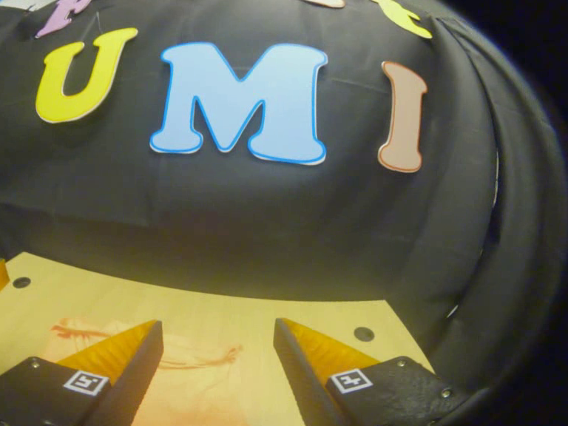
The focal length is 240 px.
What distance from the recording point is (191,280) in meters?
0.494

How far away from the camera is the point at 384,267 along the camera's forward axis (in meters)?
0.575

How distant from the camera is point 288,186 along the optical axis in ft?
1.551

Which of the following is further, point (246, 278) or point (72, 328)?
point (246, 278)

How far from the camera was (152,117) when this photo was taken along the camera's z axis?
1.287 feet

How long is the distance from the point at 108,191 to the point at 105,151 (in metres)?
0.106

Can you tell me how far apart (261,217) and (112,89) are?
0.477m

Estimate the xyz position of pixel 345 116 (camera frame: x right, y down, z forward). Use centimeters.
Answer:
(14.2, -22.7, 45.2)

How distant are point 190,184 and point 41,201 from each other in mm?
431

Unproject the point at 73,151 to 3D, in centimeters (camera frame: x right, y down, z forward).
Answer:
(-46.6, -17.5, 36.4)

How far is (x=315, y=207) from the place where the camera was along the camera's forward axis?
1.623 feet

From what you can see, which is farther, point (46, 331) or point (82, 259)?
point (82, 259)

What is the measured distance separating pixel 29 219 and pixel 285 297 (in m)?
0.760

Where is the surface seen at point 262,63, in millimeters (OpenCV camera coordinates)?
(-17, -350, 399)

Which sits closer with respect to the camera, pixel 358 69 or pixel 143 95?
pixel 143 95

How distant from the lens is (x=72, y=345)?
0.207m

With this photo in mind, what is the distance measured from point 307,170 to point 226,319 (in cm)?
38.5

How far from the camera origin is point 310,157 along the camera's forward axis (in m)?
0.463

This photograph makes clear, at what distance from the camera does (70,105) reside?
31.6 centimetres

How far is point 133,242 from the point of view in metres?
0.445

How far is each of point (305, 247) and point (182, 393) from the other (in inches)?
15.86
